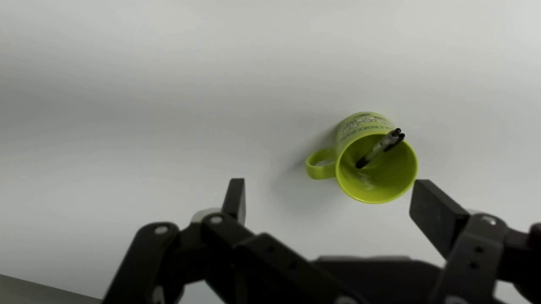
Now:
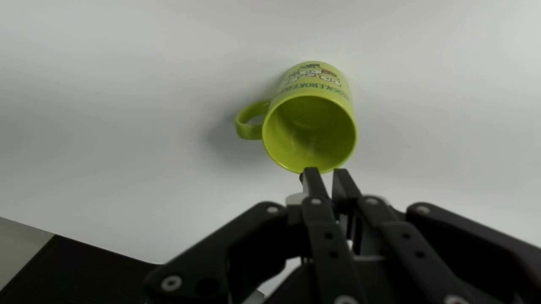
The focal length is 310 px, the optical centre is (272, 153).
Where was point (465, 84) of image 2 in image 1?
[495, 115]
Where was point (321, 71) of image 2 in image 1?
[374, 117]
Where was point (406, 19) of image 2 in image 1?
[435, 71]
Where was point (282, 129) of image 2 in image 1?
[345, 169]
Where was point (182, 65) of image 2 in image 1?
[254, 128]
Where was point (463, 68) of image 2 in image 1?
[490, 102]
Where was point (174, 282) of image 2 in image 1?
on the gripper
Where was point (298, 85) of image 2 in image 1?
[361, 128]
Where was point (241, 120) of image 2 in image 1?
[311, 163]
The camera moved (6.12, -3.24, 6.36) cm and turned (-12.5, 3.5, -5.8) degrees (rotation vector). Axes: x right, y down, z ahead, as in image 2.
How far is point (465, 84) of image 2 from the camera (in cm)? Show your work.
Same point in image 1: (495, 115)
Lens distortion: small
Corrected for the turn = (495, 115) rotated by (12.5, -3.5, 5.8) degrees = (482, 69)
Shift in x = 482 - 465 = 17 px
Pixels from centre = 482 - 272 = 210 px
Depth = (focal length * move right - pixels from centre * move ahead) / shift = (310 * 6.12 - 210 * 6.36) / 17 = (1897.2 - 1335.6) / 17 = 561.6 / 17 = 33.0 cm
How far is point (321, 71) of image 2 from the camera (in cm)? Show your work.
Same point in image 1: (374, 117)
Lens distortion: small
Corrected for the turn = (374, 117) rotated by (12.5, -3.5, 5.8) degrees = (364, 57)
Shift in x = 364 - 321 = 43 px
Pixels from centre = 364 - 272 = 92 px
Depth = (focal length * move right - pixels from centre * move ahead) / shift = (310 * 6.12 - 92 * 6.36) / 43 = (1897.2 - 585.12) / 43 = 1312.08 / 43 = 30.5 cm
